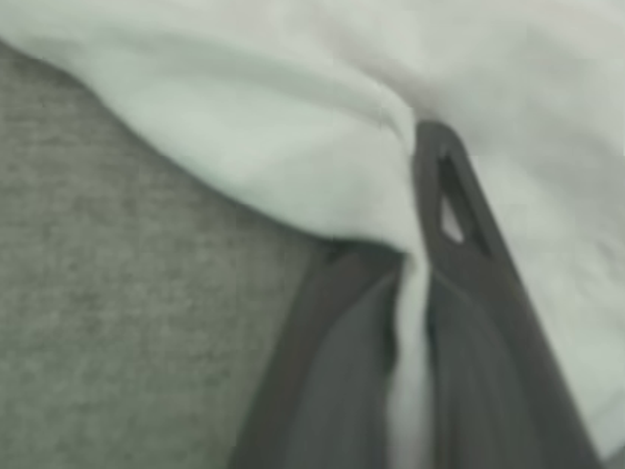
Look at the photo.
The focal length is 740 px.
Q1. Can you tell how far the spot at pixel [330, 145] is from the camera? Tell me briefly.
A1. Depth: 3.8 in.

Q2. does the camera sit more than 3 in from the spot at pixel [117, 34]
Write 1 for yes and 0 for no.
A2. 1

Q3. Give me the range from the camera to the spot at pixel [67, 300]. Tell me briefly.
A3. 3.8 in from the camera.

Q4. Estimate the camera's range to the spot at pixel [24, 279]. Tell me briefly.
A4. The spot at pixel [24, 279] sits about 3.9 in away.

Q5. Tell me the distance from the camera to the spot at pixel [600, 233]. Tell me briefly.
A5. The depth is 3.8 in.

